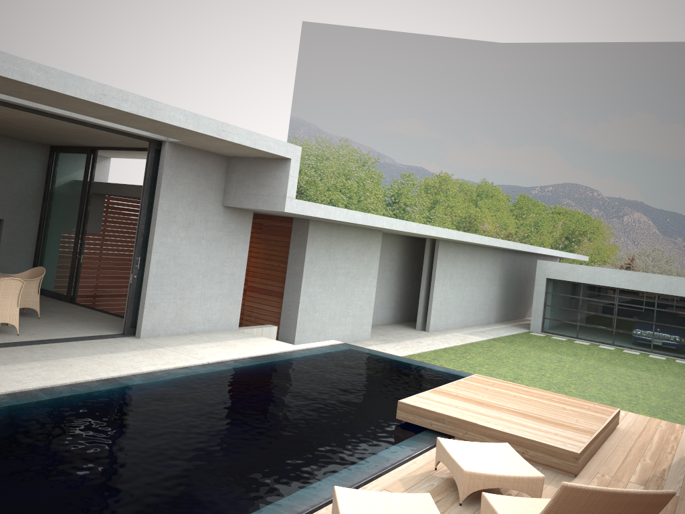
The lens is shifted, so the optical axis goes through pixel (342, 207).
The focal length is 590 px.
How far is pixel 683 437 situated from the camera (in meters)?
7.69

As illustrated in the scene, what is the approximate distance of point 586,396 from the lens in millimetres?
12261

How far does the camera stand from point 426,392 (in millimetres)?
7399

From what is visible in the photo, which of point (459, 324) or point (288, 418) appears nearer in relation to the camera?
point (288, 418)

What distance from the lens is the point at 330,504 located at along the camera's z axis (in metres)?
4.52

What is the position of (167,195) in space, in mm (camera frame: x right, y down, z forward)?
(-2923, -205, 9879)

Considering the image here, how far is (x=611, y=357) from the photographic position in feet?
61.2

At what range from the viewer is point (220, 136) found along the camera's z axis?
874 centimetres

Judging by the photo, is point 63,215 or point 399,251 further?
point 399,251

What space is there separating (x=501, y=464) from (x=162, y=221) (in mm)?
6739

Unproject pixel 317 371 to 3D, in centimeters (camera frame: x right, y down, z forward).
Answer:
(-38, 247, 893)

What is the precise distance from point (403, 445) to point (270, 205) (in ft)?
17.1

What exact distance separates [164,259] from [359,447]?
5354 mm

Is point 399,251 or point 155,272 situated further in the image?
point 399,251

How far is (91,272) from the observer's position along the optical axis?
14.7 meters

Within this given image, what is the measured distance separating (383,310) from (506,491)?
1416 cm

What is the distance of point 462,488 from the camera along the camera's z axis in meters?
4.79

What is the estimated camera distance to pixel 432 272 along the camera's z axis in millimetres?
19041

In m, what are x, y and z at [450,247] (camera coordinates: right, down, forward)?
(3.62, 1.34, 19.78)

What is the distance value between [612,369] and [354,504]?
14551mm

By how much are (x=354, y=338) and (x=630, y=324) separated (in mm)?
11774

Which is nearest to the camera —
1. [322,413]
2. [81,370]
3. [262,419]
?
[262,419]

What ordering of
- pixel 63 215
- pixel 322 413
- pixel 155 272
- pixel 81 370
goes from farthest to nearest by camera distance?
pixel 63 215 → pixel 155 272 → pixel 81 370 → pixel 322 413
